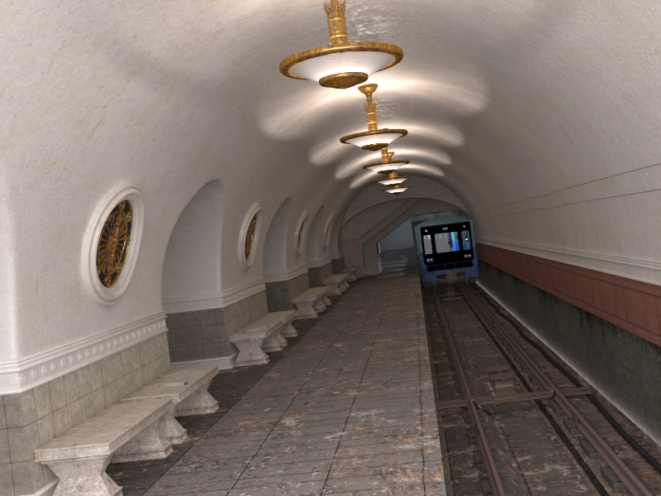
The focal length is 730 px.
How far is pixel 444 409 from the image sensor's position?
11.5 metres

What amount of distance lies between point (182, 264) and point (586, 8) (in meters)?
7.93

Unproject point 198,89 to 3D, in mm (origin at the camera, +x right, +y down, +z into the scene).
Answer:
(-1312, -1583, 7338)

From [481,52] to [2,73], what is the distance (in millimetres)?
5079

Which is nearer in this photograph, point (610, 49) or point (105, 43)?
point (105, 43)

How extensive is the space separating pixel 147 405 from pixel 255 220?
687 centimetres

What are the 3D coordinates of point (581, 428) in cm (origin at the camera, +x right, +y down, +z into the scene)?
(318, 229, 925)

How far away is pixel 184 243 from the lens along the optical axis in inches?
458

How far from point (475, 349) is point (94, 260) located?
1185cm

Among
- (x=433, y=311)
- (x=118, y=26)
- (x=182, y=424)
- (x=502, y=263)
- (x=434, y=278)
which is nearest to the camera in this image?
(x=118, y=26)

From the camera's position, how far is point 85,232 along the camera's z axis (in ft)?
22.2

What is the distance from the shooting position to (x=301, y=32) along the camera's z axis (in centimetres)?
738

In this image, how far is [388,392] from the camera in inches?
336

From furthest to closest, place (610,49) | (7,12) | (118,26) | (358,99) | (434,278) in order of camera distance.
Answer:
1. (434,278)
2. (358,99)
3. (610,49)
4. (118,26)
5. (7,12)

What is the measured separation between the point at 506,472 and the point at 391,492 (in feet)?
11.5

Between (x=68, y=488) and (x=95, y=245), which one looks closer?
(x=68, y=488)

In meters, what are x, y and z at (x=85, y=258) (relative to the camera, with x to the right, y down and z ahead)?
(-2.22, 0.10, 6.79)

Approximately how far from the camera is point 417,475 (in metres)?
5.58

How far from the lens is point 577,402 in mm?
10916

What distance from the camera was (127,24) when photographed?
17.4 feet

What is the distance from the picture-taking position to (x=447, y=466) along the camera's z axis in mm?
8801

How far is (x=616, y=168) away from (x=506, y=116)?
114 inches

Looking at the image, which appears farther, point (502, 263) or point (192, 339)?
point (502, 263)
